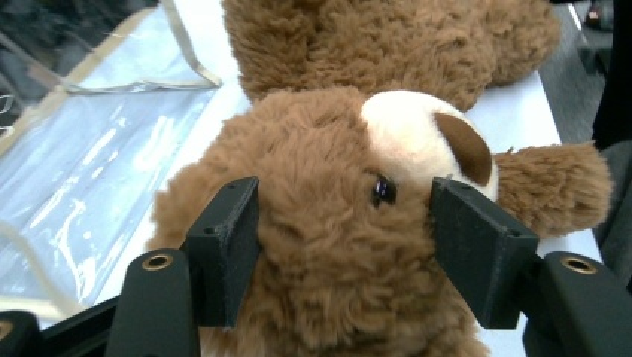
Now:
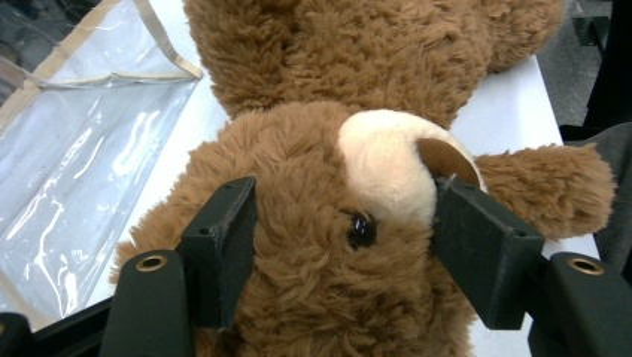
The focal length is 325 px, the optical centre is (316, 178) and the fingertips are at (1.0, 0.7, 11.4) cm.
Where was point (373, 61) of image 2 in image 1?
[390, 57]
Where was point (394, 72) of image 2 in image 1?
[409, 67]
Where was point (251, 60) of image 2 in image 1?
[279, 50]
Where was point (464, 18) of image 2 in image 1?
[472, 28]
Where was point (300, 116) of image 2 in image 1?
[325, 95]
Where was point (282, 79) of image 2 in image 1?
[306, 71]
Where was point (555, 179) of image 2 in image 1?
[557, 170]
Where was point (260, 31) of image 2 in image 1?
[290, 24]
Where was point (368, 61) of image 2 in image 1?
[386, 57]
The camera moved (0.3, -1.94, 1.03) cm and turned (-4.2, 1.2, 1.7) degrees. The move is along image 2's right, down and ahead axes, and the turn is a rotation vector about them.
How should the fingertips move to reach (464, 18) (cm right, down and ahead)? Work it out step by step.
Same point in image 1: (472, 28)
Lens distortion: small
With the camera's turn undone = (472, 28) rotated by (4.2, -1.2, -1.7) degrees = (464, -5)
Disparity in y = -5 - 18 = -23 px
Pixels from centre = -5 - 178 = -183 px
Depth = (focal length · move down - pixels from centre · move ahead) / disparity = (325 · (-1.94) - (-183) · 1.03) / (-23) = (-630.5 - (-188.49)) / (-23) = -442.01 / (-23) = 19.2 cm
Right of the camera ≈ 8.8 cm
Down from the camera ≈ -9.6 cm
From the fingertips = (right, down, depth) - fingertips = (8.8, -9.6, 19.2) - (1.0, 0.7, 11.4) = (7.8, -10.3, 7.8) cm
Would closing now pinch that exact spot? no
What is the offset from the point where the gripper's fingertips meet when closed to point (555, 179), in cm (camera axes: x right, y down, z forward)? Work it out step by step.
Same point in image 1: (557, 170)
Lens distortion: small
With the camera's turn undone = (557, 170) rotated by (4.2, -1.2, -1.7) degrees = (547, 139)
Disparity in y = 139 - 179 = -40 px
Pixels from centre = 139 - 178 = -39 px
Depth = (focal length · move down - pixels from centre · move ahead) / disparity = (325 · (-1.94) - (-39) · 1.03) / (-40) = (-630.5 - (-40.17)) / (-40) = -590.33 / (-40) = 14.8 cm
Right of the camera = (x - centre x) · depth / focal length = (555 - 316) · 14.8 / 325 = 10.9 cm
Down from the camera = (y - centre y) · depth / focal length = (179 - 178) · 14.8 / 325 = 0.0 cm
From the fingertips = (right, down, depth) - fingertips = (10.9, 0.0, 14.8) - (1.0, 0.7, 11.4) = (9.9, -0.7, 3.4) cm
Would closing now pinch that exact spot? no
